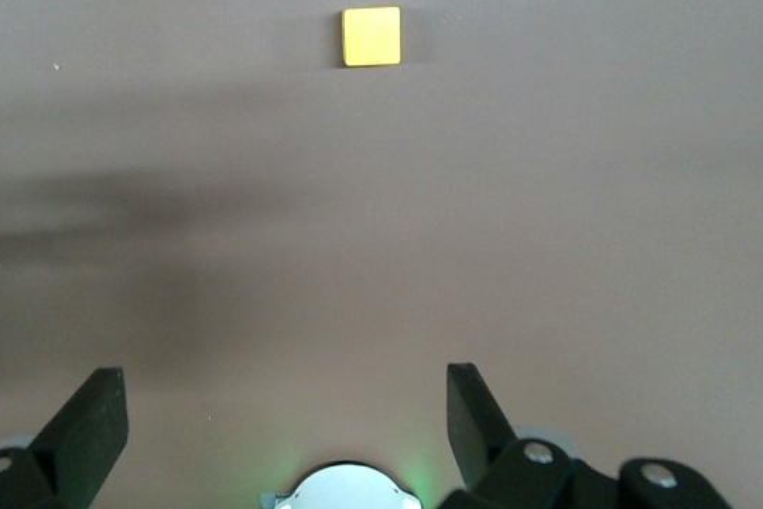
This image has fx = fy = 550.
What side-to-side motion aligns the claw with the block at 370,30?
Something like 5.7 cm right.
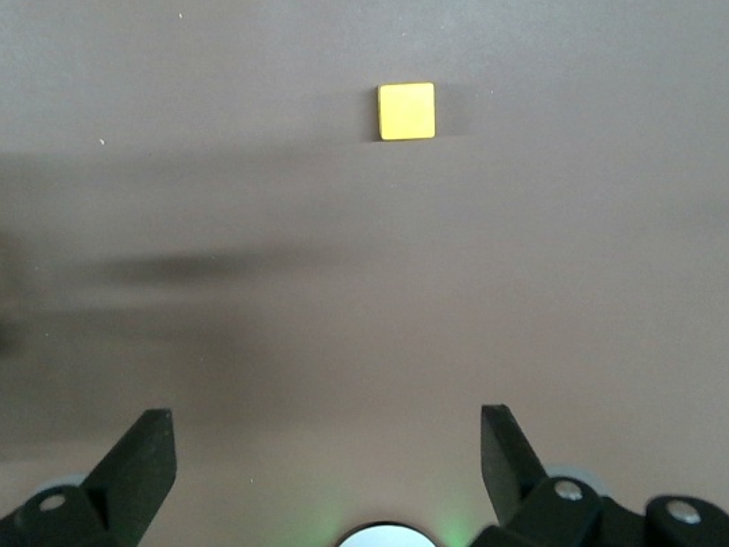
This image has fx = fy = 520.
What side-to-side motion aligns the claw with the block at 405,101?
Something like 5.4 cm right.
